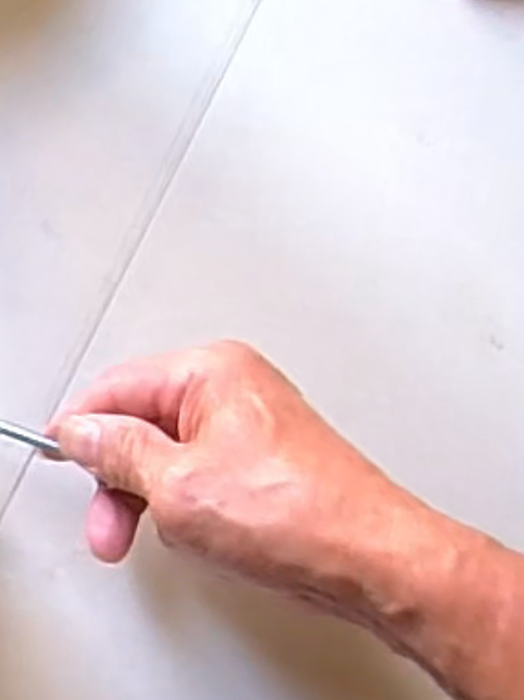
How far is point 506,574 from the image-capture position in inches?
12.23

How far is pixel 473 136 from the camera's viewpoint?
17.67 inches

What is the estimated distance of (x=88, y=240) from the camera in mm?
430

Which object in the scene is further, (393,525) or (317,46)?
(317,46)

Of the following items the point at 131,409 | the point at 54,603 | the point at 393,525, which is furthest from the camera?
the point at 54,603

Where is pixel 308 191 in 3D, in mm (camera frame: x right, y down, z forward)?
(18, -64, 439)

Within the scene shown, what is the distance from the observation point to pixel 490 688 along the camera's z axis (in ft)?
1.020

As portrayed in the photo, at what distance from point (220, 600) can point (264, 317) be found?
11.5cm

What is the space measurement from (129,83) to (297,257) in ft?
0.328

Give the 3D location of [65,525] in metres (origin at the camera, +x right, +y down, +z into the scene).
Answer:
(-0.080, 0.071, 0.419)

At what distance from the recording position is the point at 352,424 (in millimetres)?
438

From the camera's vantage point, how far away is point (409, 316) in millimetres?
444

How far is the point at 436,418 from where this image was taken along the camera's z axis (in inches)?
17.51

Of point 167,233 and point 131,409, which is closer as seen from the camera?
point 131,409

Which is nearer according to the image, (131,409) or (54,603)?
(131,409)

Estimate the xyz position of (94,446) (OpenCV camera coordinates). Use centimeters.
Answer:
(-5.8, 3.4, 36.4)

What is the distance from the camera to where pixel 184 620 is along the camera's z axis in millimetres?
420

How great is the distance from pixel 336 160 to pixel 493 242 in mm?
72

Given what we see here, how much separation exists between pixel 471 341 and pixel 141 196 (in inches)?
5.81

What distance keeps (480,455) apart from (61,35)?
0.244m

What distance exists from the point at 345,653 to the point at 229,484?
0.127 metres

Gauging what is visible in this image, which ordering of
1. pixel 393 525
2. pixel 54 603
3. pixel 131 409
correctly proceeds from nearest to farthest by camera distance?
pixel 393 525 < pixel 131 409 < pixel 54 603

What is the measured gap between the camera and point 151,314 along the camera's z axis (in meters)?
0.430
